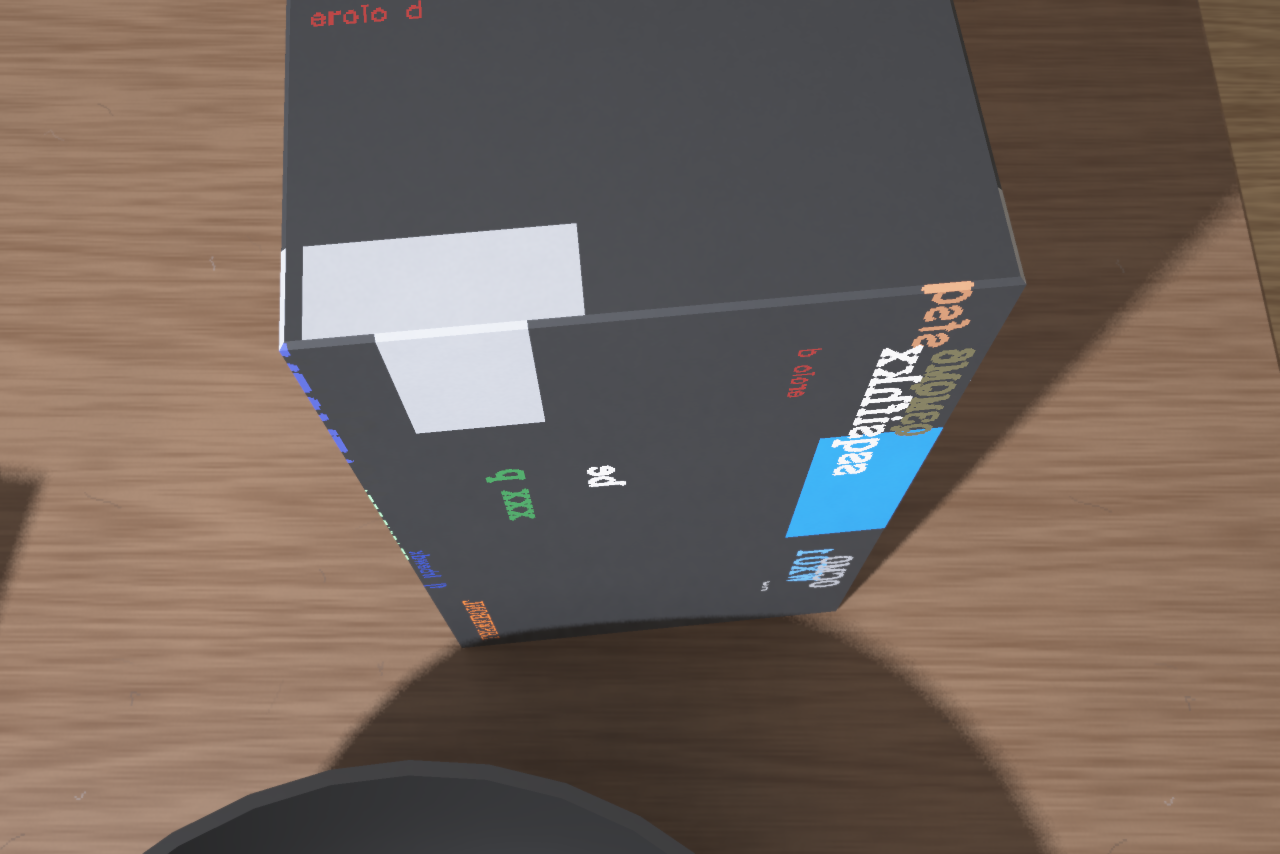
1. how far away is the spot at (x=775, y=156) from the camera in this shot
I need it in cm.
I'd estimate 16.0 centimetres.
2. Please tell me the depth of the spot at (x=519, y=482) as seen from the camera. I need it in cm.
Around 20.0 centimetres.
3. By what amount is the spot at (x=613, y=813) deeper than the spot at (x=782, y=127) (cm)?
It's 7.6 centimetres deeper.
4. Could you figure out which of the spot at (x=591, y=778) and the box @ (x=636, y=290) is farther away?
The spot at (x=591, y=778) sits farther back.
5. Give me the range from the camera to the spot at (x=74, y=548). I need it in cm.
31.2 centimetres from the camera.
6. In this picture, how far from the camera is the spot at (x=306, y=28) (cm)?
The spot at (x=306, y=28) sits about 16.9 centimetres away.
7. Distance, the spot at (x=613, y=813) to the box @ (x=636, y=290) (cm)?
About 12.7 centimetres apart.
